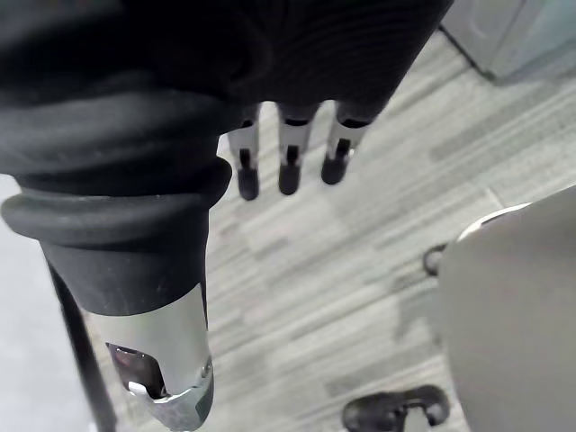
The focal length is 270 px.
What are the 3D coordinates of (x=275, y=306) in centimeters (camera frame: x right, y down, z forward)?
(-1.2, 17.6, 59.7)

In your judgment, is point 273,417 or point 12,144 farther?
point 273,417

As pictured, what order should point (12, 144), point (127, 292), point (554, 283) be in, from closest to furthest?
1. point (12, 144)
2. point (127, 292)
3. point (554, 283)

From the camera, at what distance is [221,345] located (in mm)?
637

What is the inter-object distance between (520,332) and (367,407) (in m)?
0.453

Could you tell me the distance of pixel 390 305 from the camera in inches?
20.19

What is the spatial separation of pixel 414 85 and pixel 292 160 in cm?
50.7

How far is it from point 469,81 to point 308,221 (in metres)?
0.392

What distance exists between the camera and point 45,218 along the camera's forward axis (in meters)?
0.051

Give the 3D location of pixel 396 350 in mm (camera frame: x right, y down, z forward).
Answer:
(213, 230, 503)

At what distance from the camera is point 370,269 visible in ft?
1.748

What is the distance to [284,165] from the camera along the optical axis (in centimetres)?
16.4

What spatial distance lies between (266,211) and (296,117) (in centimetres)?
52.2

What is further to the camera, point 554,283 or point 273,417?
point 273,417

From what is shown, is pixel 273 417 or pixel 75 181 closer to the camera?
pixel 75 181

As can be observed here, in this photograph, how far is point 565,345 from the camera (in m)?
0.131

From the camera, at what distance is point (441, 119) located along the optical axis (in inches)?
19.73

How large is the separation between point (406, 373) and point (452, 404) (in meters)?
0.081

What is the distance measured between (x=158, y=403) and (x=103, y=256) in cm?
5.7

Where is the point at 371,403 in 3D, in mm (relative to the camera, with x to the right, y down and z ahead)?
(168, 331, 506)

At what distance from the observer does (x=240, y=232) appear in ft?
2.128

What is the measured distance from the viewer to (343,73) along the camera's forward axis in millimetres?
72

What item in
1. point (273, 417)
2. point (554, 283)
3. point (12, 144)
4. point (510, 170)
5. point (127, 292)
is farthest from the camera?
point (273, 417)
